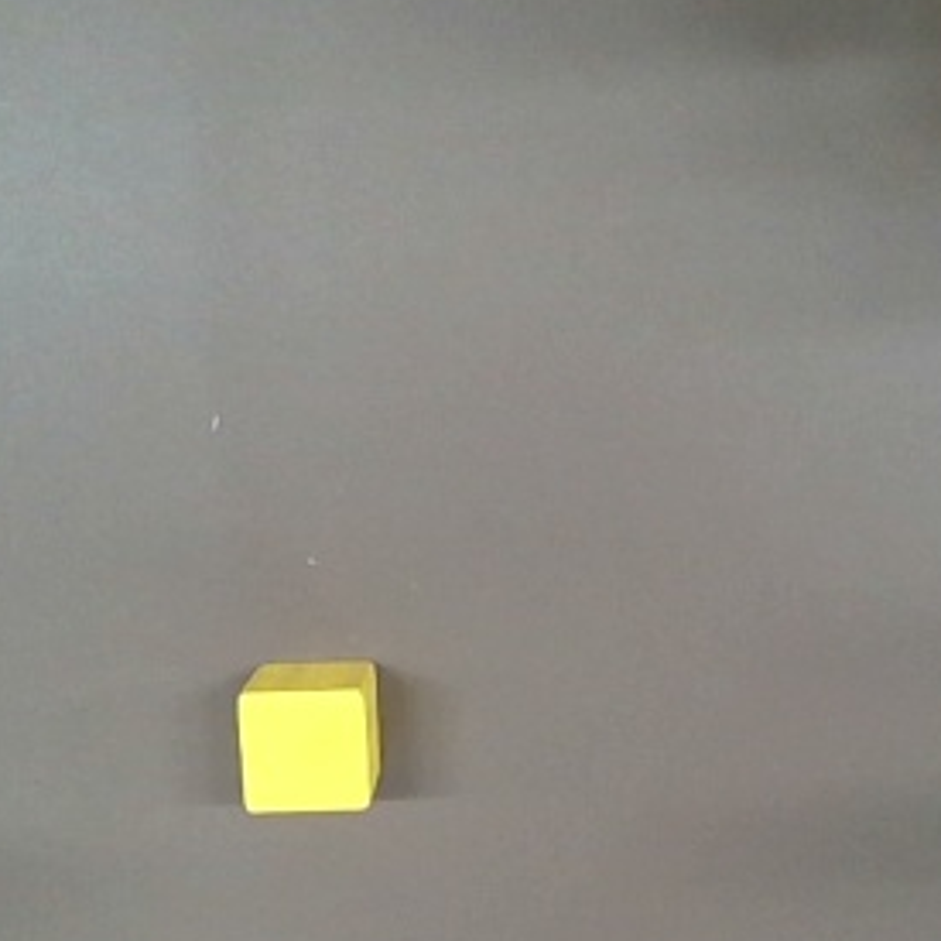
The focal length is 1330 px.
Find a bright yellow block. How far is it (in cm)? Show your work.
Position in the image: (306, 710)
Opposite edges: (242, 741), (379, 734)
Size in the image = sqrt((379 - 242)^2 + (741 - 734)^2) = 137 px
Actual size ≈ 5.3 cm
Depth = focal length * actual size / size in the image = 1330 * 5.3 / 137 = 51.5 cm
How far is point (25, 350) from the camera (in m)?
0.526
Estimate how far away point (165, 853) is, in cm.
57.6
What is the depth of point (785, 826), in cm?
57.1
